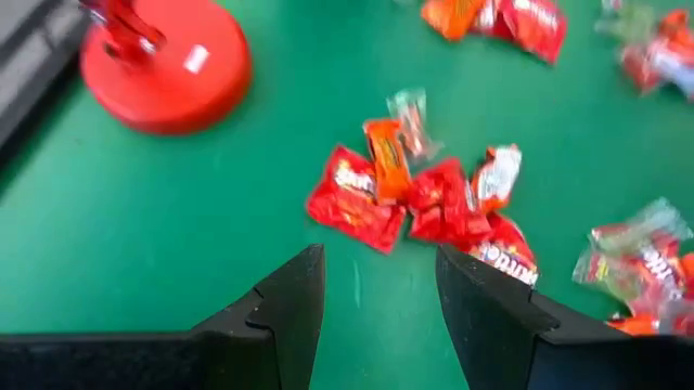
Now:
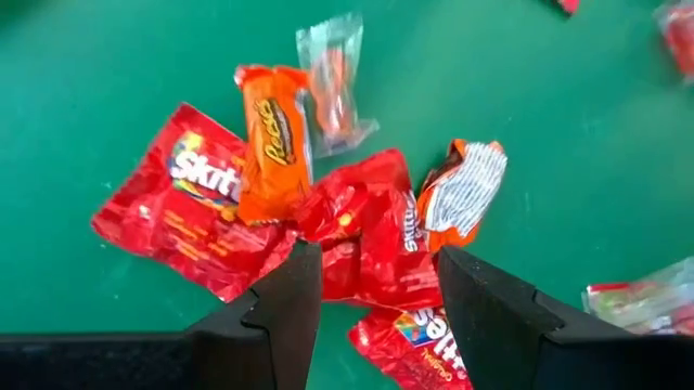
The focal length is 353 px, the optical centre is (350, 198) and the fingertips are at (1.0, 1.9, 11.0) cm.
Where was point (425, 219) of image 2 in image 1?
[478, 192]
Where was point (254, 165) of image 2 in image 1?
[379, 173]
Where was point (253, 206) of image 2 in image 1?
[381, 194]
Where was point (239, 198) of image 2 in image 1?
[373, 191]
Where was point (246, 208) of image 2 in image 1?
[378, 196]
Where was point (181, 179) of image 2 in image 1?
[343, 184]
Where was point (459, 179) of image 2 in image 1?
[494, 169]
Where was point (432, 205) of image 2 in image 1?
[480, 185]
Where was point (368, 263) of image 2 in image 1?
[449, 218]
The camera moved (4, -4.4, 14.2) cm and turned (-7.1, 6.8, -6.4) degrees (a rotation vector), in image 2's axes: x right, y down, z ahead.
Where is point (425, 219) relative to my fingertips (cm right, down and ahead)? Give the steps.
Same point in image 1: (478, 192)
Lens distortion: small
Corrected for the turn = (478, 192) rotated by (7.1, -6.8, 6.4) degrees = (435, 161)
Parallax in y = 161 - 219 = -58 px
Pixels from centre = 161 - 198 = -37 px
Depth = (focal length * move down - pixels from centre * move ahead) / parallax = (353 * (-4.4) - (-37) * 14.2) / (-58) = (-1553.2 - (-525.4)) / (-58) = -1027.8 / (-58) = 17.7 cm
Right of the camera = (x - centre x) * depth / focal length = (425 - 350) * 17.7 / 353 = 3.8 cm
Down from the camera = (y - centre y) * depth / focal length = (219 - 198) * 17.7 / 353 = 1.1 cm
From the fingertips = (right, down, depth) - fingertips = (3.8, 1.1, 17.7) - (1.0, 1.9, 11.0) = (2.8, -0.8, 6.7) cm
Is that point where the fingertips would close? no
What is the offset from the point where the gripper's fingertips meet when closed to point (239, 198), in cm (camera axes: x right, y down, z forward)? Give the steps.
Same point in image 1: (373, 191)
Lens distortion: small
Corrected for the turn = (373, 191) rotated by (7.1, -6.8, 6.4) degrees = (334, 147)
Parallax in x = 334 - 239 = 95 px
Pixels from centre = 334 - 350 = -16 px
Depth = (focal length * move right - pixels from centre * move ahead) / parallax = (353 * 4 - (-16) * 14.2) / 95 = (1412 - (-227.2)) / 95 = 1639.2 / 95 = 17.3 cm
Right of the camera = (x - centre x) * depth / focal length = (239 - 350) * 17.3 / 353 = -5.4 cm
Down from the camera = (y - centre y) * depth / focal length = (198 - 198) * 17.3 / 353 = 0.0 cm
From the fingertips = (right, down, depth) - fingertips = (-5.4, 0.0, 17.3) - (1.0, 1.9, 11.0) = (-6.4, -1.9, 6.3) cm
Is that point where the fingertips would close? no
